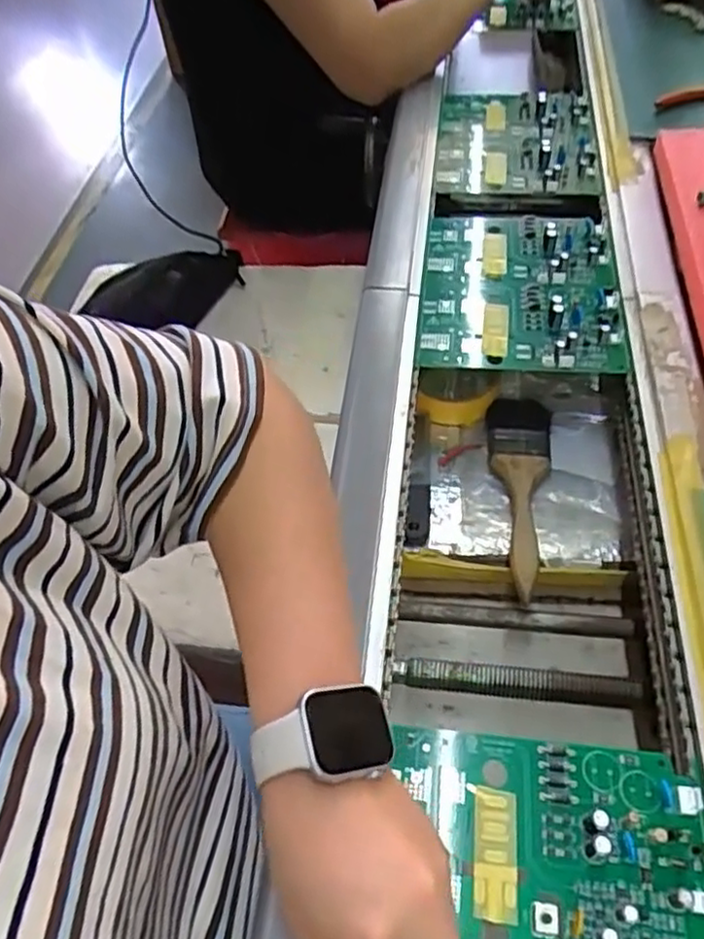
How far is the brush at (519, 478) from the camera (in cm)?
53.5
